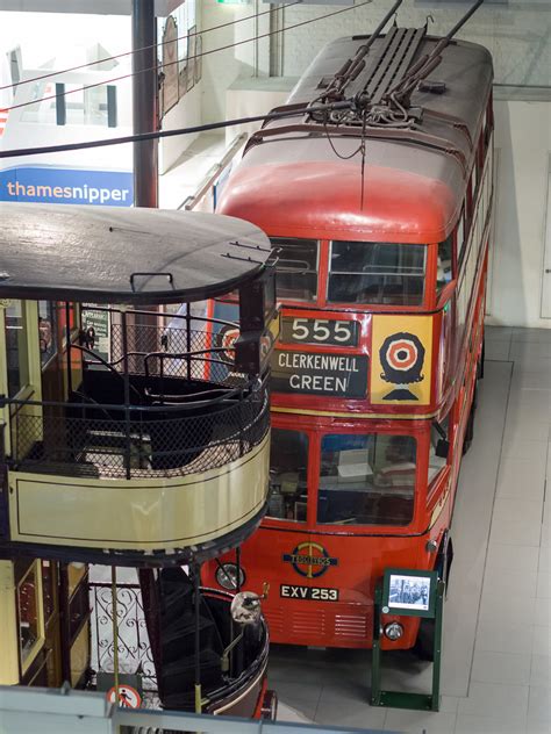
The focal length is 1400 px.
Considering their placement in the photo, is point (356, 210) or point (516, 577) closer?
point (356, 210)

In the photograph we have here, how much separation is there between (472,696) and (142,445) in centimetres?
436

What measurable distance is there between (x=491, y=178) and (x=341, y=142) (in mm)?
5665

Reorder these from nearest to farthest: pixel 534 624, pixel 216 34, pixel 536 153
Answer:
1. pixel 534 624
2. pixel 536 153
3. pixel 216 34

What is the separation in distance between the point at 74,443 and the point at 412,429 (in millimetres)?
3077

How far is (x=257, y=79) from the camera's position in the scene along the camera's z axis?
19.9 metres

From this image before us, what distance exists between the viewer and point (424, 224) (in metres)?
10.3

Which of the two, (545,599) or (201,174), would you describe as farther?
(201,174)

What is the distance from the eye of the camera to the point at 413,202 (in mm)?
10414

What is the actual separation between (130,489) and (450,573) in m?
6.09

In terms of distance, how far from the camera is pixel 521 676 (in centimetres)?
1131

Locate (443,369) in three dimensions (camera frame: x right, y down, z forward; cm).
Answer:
(128, 2, 1069)

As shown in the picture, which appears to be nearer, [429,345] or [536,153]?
[429,345]

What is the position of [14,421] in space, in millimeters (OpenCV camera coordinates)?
(-1451, 300, 7777)

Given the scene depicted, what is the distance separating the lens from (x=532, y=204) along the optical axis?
19.3 metres

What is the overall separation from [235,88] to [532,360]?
5518 mm

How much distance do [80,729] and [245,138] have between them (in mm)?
13884

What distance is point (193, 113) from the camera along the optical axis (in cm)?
2319

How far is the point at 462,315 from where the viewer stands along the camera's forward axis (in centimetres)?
1245

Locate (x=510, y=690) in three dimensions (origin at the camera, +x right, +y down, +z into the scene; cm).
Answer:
(187, 257, 1112)

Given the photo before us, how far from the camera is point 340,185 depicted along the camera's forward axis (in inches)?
416

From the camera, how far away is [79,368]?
9250 mm

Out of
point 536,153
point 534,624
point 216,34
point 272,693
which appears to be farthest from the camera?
point 216,34
